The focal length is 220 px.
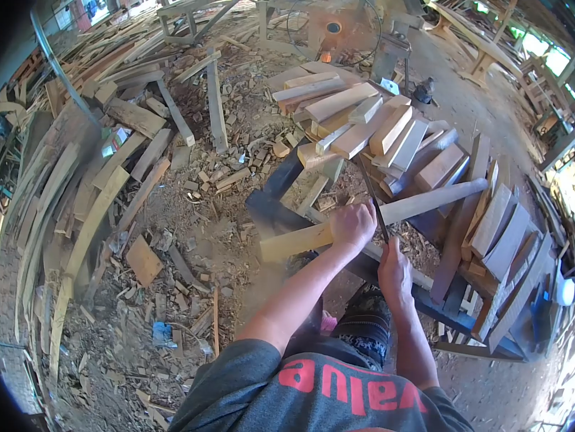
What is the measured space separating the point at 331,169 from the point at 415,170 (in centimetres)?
59.1

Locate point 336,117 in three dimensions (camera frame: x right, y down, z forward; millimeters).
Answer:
(125, -260, 534)

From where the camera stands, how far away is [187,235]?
1200 millimetres

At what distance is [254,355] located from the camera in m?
0.222

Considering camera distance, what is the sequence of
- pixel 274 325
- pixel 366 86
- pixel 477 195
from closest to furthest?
1. pixel 274 325
2. pixel 477 195
3. pixel 366 86

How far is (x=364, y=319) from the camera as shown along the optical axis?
550mm

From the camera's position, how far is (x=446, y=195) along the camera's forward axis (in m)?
0.439

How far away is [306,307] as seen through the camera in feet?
1.111

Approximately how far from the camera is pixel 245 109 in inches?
61.22

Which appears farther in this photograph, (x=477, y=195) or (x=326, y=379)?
(x=477, y=195)

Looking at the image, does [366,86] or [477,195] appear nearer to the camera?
[477,195]

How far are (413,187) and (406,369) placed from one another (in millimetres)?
424

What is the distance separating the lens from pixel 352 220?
41.3cm

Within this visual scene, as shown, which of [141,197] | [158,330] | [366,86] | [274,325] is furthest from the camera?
[141,197]

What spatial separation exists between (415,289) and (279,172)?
43.0 centimetres

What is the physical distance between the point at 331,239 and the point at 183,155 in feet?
4.376

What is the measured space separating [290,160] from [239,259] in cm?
74.5

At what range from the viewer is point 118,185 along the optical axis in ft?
4.015

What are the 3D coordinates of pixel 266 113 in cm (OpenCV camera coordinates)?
(-16.7, -75.4, 151.8)

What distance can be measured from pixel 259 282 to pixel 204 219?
1.612ft

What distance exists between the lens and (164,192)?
4.263ft

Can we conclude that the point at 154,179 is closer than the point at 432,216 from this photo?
No

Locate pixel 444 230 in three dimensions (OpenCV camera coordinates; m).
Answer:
(0.392, 0.037, 0.455)
